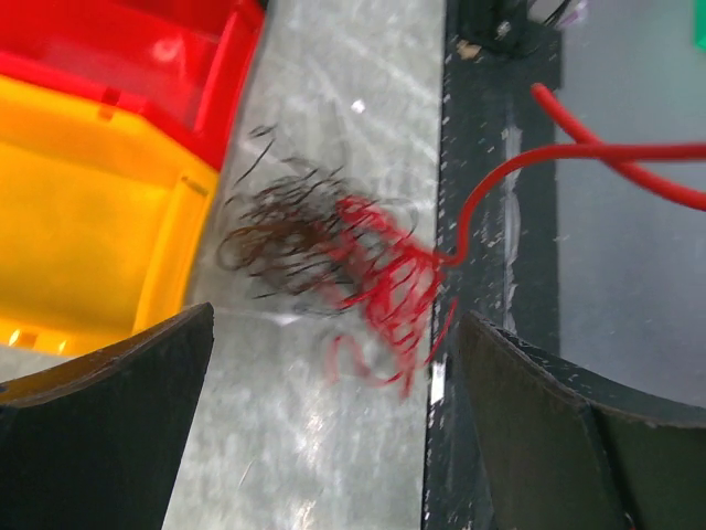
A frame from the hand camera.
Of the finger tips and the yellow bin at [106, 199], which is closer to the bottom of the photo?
the finger tips
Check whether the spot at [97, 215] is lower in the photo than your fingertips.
no
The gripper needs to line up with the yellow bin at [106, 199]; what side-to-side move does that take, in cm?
15.5 centimetres to the left
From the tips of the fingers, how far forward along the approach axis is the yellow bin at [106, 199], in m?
0.128 metres
